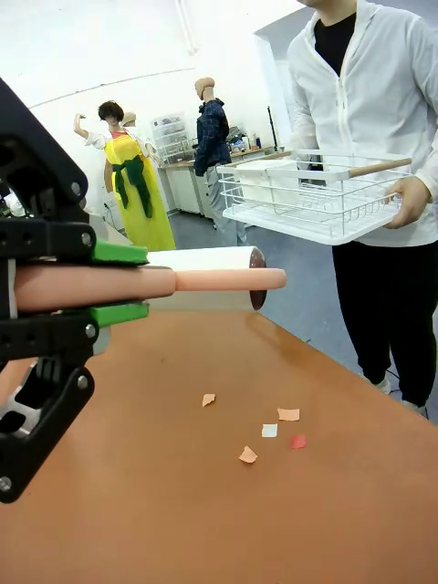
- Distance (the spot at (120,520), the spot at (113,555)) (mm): 50
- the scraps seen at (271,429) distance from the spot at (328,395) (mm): 99
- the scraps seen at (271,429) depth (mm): 414
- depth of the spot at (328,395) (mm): 443
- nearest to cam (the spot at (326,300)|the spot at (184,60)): spot at (326,300)
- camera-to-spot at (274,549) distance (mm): 260
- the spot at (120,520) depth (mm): 321
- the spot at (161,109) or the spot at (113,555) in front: spot at (113,555)
